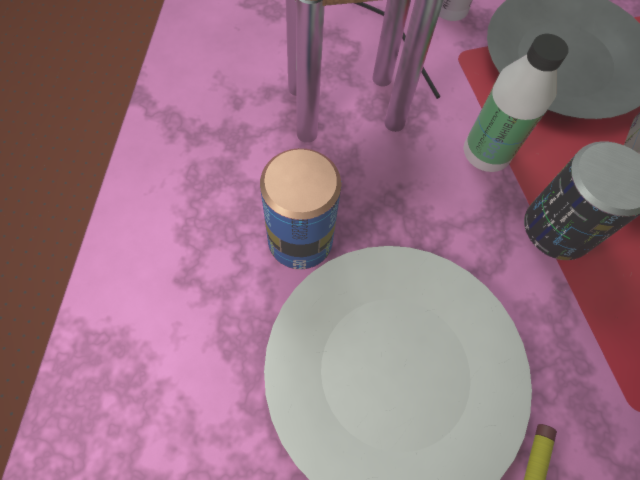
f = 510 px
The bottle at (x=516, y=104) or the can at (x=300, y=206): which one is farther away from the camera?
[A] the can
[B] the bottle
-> B
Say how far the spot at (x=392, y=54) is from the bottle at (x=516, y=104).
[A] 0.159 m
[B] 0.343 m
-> A
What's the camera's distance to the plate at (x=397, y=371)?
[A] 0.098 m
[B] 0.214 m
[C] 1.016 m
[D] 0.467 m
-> D
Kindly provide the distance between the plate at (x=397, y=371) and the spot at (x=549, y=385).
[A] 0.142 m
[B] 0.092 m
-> A
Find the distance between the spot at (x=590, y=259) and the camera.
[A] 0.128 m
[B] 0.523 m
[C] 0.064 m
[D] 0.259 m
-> B
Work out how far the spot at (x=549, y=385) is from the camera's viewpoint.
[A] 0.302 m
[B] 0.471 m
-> B
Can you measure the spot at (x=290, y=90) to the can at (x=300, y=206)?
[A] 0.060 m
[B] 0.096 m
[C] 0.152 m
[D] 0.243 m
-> D
